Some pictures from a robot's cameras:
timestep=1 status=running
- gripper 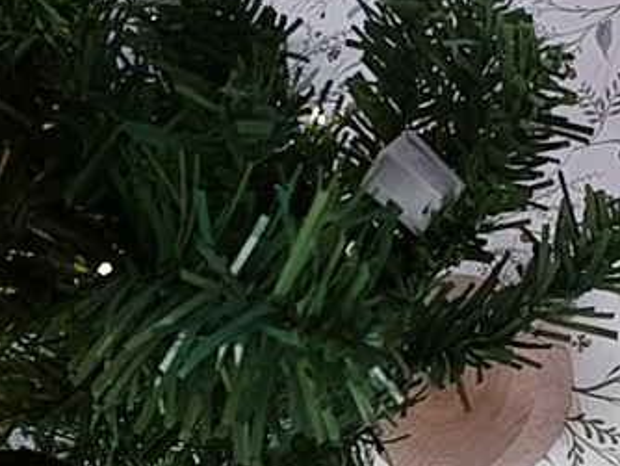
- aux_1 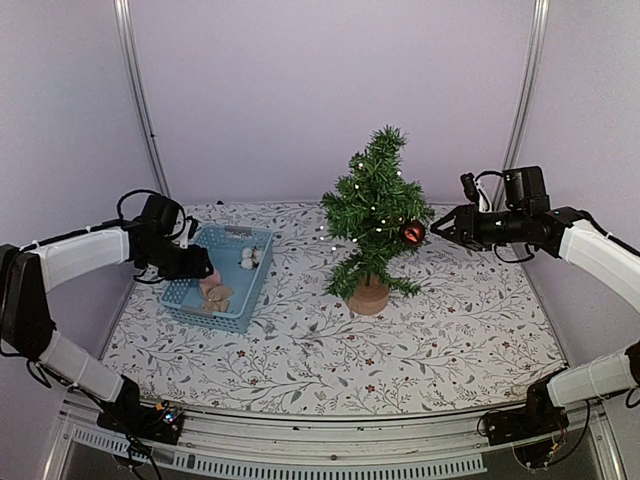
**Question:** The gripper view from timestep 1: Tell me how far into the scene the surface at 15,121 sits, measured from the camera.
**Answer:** 4.9 inches

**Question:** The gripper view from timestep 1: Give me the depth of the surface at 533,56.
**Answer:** 5.8 inches

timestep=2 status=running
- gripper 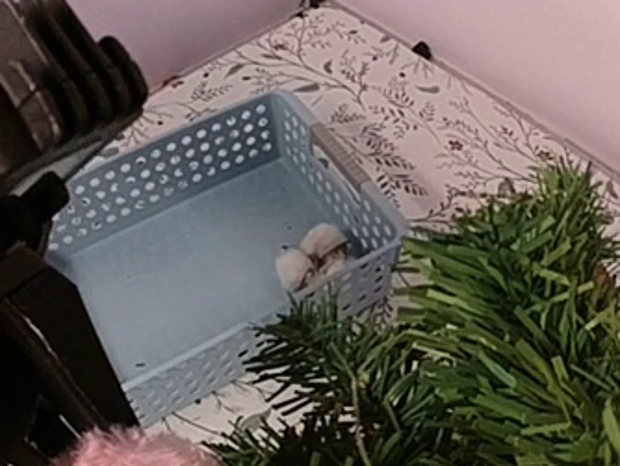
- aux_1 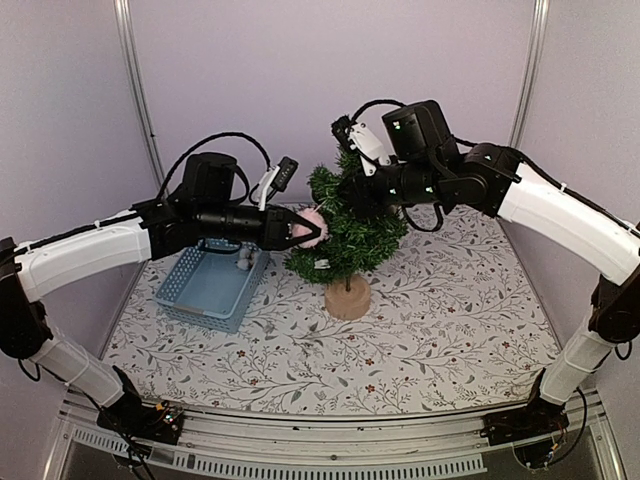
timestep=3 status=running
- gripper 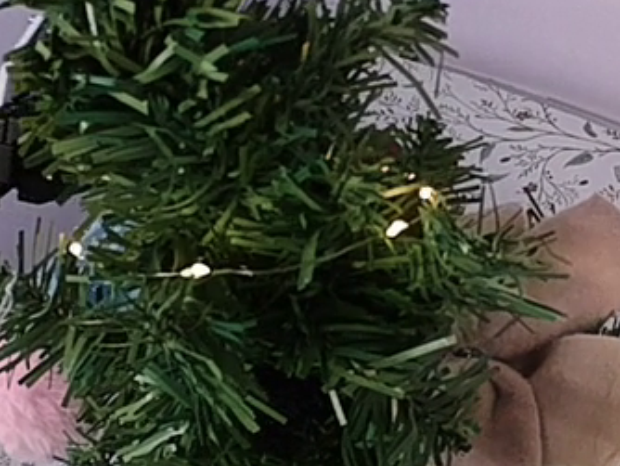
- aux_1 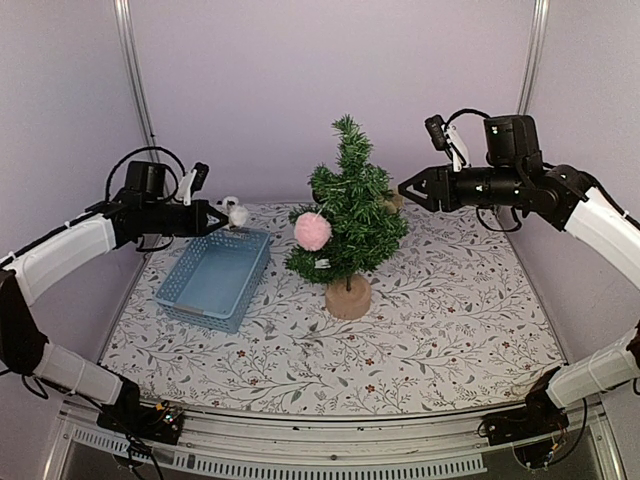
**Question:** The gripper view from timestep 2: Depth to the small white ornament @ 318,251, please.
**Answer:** 20.3 inches

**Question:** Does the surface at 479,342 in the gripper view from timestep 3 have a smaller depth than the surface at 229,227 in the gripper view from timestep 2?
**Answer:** Yes

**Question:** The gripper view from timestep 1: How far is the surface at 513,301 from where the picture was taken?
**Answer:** 6.0 inches

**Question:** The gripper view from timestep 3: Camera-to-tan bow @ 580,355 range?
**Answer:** 6.3 inches

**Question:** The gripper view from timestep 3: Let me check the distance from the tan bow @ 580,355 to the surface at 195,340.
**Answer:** 4.0 inches

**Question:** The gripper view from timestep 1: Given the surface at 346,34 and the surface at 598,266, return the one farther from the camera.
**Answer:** The surface at 346,34

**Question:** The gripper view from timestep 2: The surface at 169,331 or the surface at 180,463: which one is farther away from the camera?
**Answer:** The surface at 169,331

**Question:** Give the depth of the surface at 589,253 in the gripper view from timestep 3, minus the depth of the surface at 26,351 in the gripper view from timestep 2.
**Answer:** 1.6 inches

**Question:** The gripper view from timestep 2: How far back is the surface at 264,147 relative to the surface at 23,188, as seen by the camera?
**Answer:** 20.4 inches

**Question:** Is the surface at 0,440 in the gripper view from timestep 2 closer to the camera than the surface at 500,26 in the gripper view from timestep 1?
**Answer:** Yes

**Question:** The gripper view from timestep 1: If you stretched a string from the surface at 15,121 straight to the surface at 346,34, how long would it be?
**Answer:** 18.2 inches

